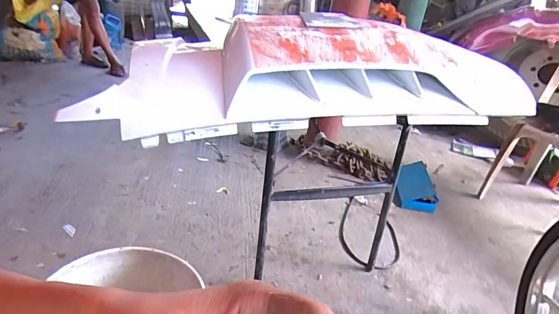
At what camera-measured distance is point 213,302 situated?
216 millimetres

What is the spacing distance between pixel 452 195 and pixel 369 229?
0.602 m

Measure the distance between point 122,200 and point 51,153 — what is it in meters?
0.491

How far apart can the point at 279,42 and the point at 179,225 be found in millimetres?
838

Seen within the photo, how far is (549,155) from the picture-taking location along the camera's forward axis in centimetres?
183.1

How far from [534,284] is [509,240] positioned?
64.2 centimetres

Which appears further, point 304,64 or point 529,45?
point 529,45

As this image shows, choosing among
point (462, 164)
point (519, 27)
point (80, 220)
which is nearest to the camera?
point (80, 220)

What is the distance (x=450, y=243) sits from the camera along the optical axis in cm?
147.7

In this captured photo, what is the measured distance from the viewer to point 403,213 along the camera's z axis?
168.8cm

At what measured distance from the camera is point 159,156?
5.693 feet

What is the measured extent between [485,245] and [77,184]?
1590 mm

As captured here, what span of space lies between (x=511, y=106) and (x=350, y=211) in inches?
32.11

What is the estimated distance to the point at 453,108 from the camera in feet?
3.034

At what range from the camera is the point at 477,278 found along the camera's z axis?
1232 mm

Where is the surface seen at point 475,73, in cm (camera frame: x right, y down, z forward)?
(46.9, -20.1, 92.1)

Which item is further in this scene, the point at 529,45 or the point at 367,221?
the point at 529,45

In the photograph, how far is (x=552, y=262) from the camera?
3.171 ft

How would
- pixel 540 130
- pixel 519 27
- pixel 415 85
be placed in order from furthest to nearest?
pixel 519 27 > pixel 540 130 > pixel 415 85

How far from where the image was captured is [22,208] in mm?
1312

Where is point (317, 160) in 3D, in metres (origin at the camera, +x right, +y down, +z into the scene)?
(0.184, 0.015, 1.835)

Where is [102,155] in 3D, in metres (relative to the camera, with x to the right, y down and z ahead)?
(-0.796, -0.009, 1.711)

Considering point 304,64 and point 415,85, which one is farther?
point 415,85
